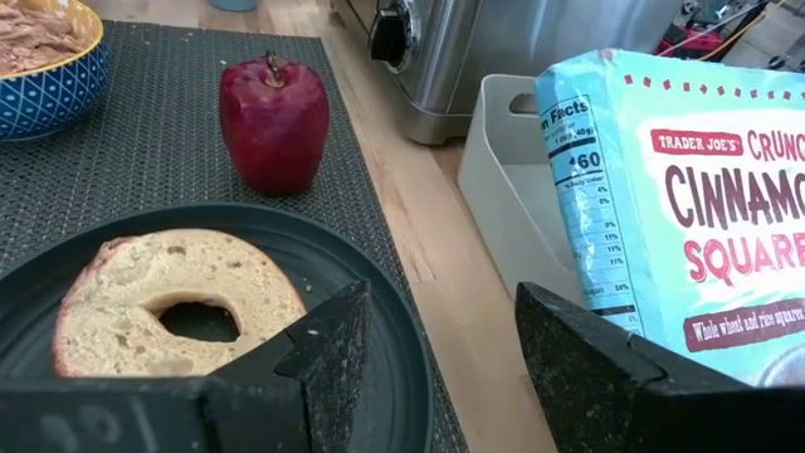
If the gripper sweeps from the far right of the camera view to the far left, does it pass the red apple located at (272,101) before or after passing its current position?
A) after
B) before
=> A)
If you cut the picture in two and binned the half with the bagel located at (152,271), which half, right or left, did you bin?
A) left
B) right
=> A)
